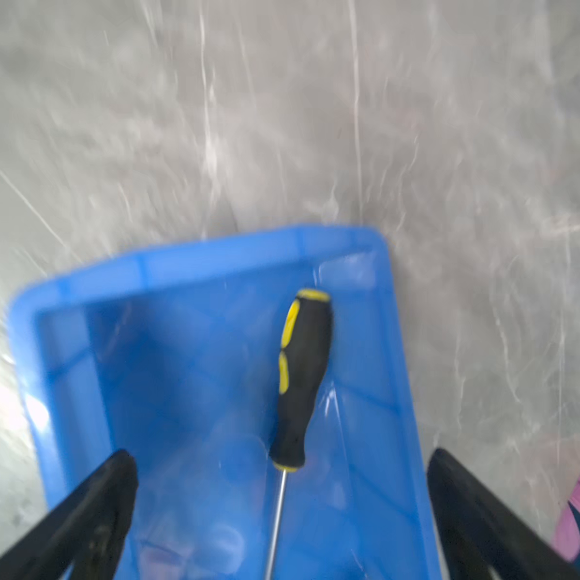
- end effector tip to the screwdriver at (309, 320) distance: 7.8 centimetres
